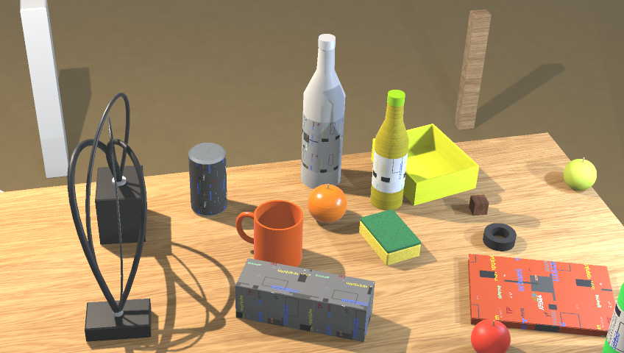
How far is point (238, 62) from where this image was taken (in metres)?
4.147

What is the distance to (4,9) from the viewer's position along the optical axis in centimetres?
450.1

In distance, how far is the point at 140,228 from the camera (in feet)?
4.824

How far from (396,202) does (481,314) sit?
0.312 m

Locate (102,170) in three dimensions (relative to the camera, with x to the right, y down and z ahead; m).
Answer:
(-0.366, -0.011, 1.674)

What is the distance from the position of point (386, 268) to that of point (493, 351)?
26.5 cm

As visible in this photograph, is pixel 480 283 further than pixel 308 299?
Yes

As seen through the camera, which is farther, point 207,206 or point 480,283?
point 207,206

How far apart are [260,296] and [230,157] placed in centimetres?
209.2

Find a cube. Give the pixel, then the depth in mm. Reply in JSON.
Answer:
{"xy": [478, 204], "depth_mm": 1749}

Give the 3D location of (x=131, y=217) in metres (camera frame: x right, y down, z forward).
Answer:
(-0.308, 0.070, 1.633)

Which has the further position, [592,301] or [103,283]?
[592,301]

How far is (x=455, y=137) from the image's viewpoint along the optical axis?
146.24 inches

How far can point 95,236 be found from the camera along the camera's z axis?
167.9 centimetres

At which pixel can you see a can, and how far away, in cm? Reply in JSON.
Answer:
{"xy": [207, 179], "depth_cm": 168.3}

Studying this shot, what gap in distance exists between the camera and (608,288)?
62.53 inches

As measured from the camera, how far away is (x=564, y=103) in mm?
3953

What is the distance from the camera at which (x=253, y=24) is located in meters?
4.452

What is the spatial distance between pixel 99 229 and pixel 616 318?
851mm
